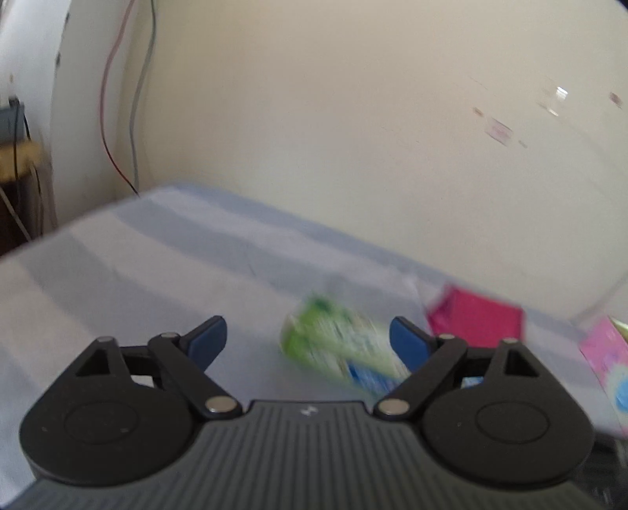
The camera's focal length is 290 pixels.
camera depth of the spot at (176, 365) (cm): 7.5
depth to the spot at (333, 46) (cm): 29.0
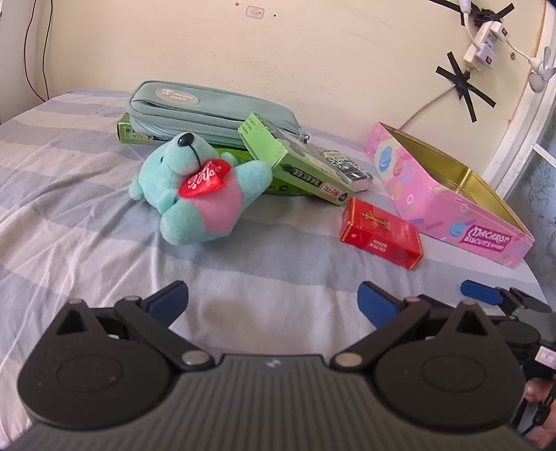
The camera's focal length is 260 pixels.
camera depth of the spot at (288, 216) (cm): 25.4
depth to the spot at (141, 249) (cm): 17.6
